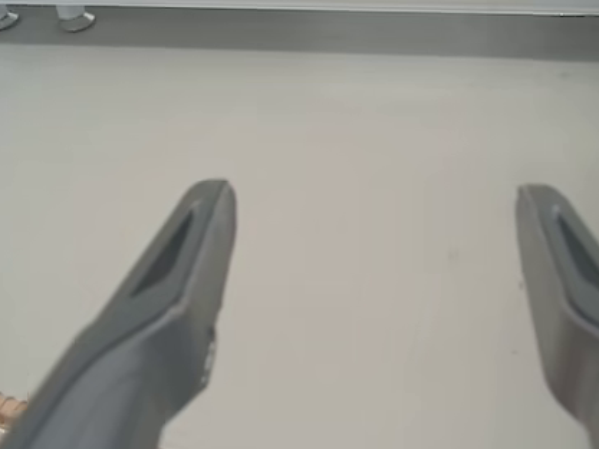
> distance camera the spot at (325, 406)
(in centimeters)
I'd say 43.3 cm.
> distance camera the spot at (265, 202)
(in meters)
That's 0.545 m.
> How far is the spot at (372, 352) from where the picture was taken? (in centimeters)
45.1 cm, roughly.
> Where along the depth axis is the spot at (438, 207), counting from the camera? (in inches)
Roughly 20.4 in.
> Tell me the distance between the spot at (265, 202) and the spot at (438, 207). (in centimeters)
Close to 13.2 cm.
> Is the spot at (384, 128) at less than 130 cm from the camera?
yep
